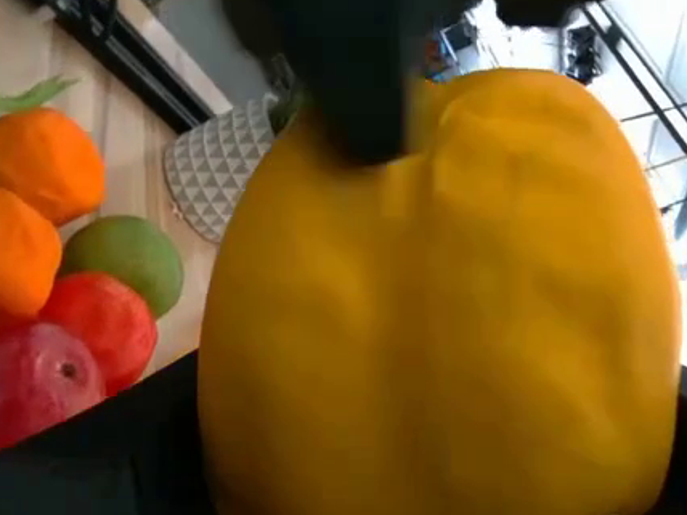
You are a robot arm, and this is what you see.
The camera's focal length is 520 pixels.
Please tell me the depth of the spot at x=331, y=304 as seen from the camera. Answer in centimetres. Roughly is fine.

6 centimetres.

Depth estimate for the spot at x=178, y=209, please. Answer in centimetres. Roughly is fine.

55 centimetres.

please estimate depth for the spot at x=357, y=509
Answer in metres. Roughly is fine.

0.06 metres.

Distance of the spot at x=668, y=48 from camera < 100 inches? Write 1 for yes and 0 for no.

0

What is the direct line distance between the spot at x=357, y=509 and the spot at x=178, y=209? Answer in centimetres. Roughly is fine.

52 centimetres.

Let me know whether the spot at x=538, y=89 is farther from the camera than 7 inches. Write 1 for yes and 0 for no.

0

